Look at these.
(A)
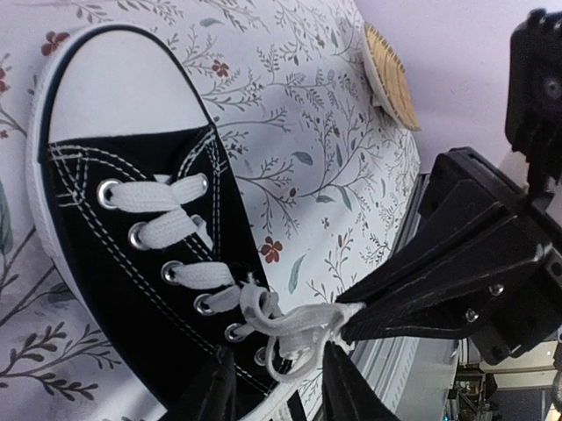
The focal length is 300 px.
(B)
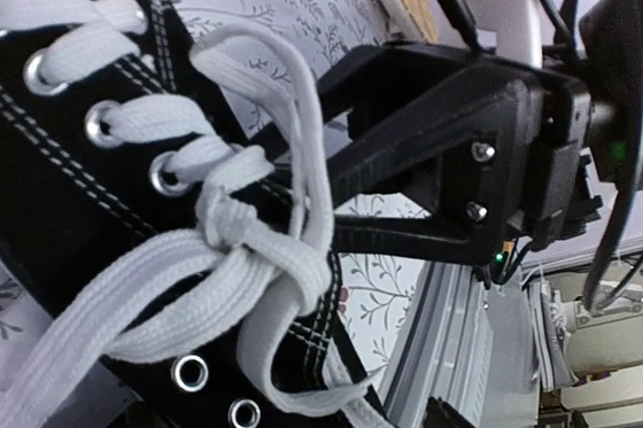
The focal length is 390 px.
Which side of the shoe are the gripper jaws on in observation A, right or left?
right
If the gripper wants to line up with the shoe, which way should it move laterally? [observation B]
left
